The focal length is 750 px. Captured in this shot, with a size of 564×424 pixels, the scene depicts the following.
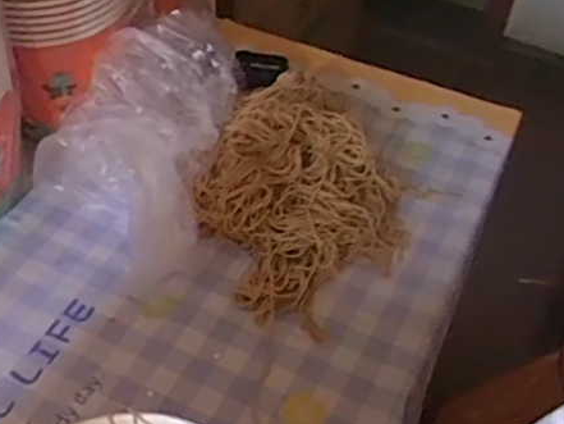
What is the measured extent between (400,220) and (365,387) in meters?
0.20

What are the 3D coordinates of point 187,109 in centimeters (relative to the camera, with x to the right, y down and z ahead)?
(-9.2, -10.0, 73.1)

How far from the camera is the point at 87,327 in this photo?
0.64 m

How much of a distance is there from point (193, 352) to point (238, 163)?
18.4cm

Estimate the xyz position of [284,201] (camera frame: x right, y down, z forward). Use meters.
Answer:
(0.002, -0.009, 0.688)

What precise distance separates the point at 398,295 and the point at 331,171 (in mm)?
132

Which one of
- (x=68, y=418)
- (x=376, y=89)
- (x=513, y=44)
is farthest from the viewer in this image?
(x=513, y=44)

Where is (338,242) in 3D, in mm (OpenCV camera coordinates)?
(52, 28, 684)

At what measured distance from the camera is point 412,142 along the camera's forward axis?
839mm

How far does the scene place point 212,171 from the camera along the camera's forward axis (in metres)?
0.72

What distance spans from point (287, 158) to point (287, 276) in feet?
0.37

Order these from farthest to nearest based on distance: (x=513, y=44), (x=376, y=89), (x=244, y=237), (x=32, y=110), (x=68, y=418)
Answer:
(x=513, y=44) → (x=376, y=89) → (x=32, y=110) → (x=244, y=237) → (x=68, y=418)

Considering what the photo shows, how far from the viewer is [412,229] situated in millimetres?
744

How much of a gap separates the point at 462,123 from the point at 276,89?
0.812 ft

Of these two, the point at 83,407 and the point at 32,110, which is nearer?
the point at 83,407

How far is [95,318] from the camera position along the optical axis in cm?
64.4

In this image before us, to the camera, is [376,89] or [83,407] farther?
[376,89]

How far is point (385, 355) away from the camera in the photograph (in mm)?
635

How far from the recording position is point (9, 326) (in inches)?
25.25

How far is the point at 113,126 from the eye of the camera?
2.191 feet

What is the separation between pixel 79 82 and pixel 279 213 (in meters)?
0.24

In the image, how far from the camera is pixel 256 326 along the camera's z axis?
2.099ft

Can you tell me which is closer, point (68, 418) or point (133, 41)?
point (68, 418)
